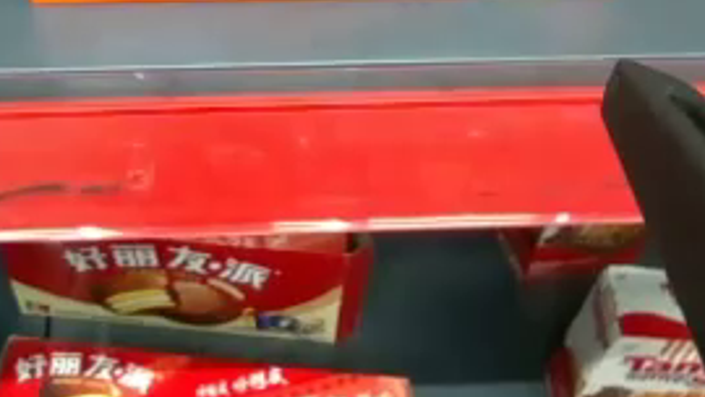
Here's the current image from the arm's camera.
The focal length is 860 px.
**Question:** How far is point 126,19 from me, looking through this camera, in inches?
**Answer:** 9.4

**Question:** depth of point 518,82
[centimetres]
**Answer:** 24.4

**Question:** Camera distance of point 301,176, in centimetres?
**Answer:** 23.9

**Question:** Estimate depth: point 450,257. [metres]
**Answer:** 0.690

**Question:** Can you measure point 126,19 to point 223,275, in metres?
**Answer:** 0.367

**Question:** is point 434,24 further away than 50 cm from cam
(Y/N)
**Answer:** N

